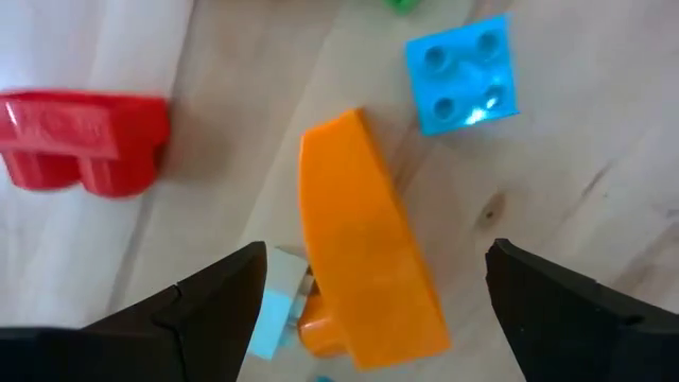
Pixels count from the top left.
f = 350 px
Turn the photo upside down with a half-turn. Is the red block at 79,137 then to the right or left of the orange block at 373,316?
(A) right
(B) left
(A) right

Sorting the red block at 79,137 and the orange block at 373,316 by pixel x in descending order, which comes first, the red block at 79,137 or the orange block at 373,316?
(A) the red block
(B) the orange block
(B) the orange block

